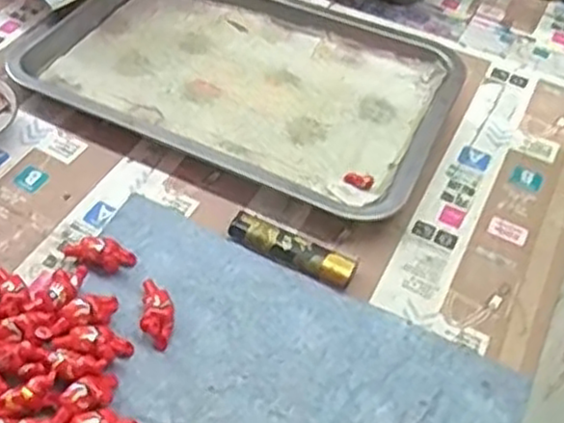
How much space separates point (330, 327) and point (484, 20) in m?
0.361

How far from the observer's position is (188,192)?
486mm

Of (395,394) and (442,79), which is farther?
(442,79)

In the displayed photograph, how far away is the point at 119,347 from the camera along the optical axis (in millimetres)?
389

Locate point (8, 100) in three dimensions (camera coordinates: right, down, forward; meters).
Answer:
(-0.192, -0.078, 0.486)

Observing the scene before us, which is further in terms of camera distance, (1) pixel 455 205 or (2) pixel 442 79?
(2) pixel 442 79

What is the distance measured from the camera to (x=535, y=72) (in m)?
0.619

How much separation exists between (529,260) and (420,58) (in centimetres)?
19.3

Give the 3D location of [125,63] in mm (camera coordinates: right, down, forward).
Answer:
(-124, -119, 564)

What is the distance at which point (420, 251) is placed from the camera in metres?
0.479

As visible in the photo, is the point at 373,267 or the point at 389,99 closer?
the point at 373,267

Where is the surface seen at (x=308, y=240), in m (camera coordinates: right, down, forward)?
(0.016, 0.018, 0.458)

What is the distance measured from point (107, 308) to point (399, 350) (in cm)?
16.6

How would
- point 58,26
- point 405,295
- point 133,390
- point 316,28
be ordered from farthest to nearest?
point 316,28, point 58,26, point 405,295, point 133,390

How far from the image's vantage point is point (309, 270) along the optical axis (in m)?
0.449

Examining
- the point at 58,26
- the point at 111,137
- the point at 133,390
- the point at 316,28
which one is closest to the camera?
the point at 133,390

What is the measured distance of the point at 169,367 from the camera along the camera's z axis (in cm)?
39.6

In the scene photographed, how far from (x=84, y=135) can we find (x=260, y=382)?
0.734 feet

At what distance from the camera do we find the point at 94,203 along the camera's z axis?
469mm

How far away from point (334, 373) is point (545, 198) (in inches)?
8.31

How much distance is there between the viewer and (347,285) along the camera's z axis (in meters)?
0.449

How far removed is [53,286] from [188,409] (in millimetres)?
104

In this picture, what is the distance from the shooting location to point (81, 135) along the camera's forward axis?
0.506 meters
